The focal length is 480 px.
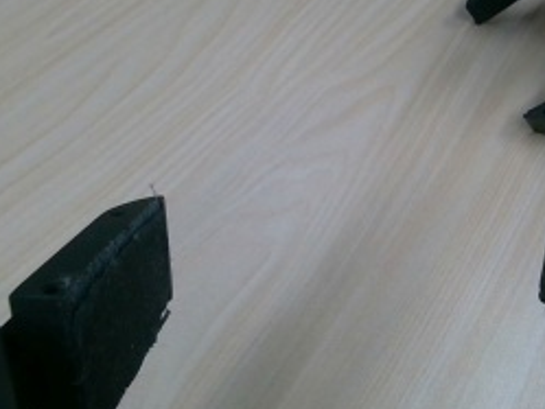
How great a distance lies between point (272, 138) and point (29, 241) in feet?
0.418

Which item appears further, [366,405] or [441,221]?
[441,221]

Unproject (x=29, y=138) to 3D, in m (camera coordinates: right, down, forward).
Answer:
(-0.126, -0.034, 0.259)

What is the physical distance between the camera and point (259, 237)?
0.232 m

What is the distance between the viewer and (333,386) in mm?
199

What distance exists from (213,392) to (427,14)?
26.6cm

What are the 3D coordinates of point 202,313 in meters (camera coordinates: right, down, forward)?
(-0.030, 0.048, 0.215)

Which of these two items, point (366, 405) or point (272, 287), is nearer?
point (366, 405)

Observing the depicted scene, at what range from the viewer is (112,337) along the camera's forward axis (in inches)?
2.97

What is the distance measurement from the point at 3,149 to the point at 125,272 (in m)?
0.214

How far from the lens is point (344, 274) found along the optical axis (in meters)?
0.222

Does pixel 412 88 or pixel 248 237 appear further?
pixel 412 88

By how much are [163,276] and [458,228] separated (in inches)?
7.09

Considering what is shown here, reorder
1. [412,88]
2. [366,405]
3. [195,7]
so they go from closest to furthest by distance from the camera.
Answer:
[366,405] < [412,88] < [195,7]

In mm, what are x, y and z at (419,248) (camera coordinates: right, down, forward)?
(72, 21, 228)

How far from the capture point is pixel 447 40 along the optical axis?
0.972 feet

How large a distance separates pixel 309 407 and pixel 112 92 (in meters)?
0.196

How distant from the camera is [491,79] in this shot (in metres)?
0.280

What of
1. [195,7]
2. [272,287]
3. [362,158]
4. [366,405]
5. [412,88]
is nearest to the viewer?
[366,405]

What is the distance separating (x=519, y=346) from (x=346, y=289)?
81 millimetres

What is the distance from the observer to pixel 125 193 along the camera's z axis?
0.243m

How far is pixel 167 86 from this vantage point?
277 millimetres

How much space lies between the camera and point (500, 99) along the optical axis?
27.2cm
